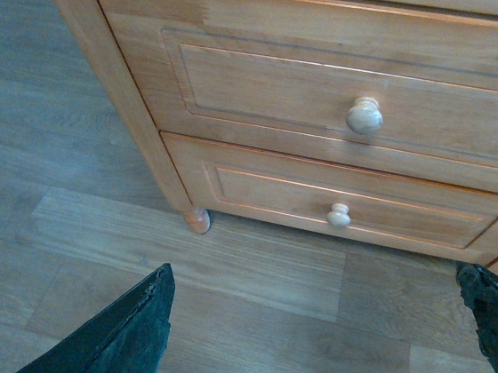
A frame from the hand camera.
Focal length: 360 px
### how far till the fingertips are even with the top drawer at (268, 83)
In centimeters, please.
about 18.3 centimeters

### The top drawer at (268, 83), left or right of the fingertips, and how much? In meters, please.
left: 0.021 meters

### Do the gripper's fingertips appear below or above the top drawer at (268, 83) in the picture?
below

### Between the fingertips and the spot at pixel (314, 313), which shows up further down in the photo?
the spot at pixel (314, 313)

